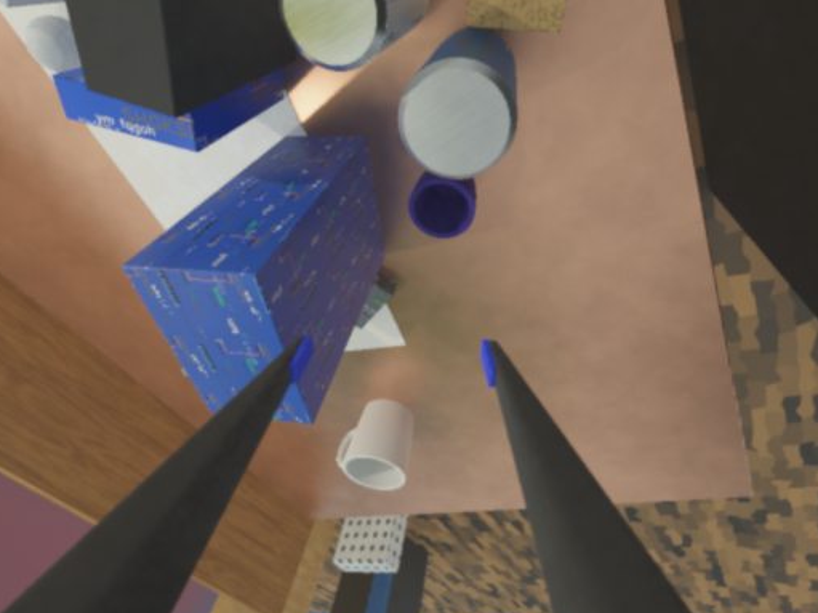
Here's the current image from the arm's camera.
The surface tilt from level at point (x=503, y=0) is 0°.
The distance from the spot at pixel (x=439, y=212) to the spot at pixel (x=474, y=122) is 14.8 cm.
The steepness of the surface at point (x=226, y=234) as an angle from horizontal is 90°.
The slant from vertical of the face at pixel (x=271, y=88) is 0°.
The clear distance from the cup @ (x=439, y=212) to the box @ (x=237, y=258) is 4.4 cm.
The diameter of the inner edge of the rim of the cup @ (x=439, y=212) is 4.5 cm.
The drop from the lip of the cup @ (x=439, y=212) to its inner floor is 5.6 cm.
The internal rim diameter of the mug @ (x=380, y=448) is 7.7 cm.
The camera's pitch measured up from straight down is 44°.
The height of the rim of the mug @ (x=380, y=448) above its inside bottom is 8.0 cm.
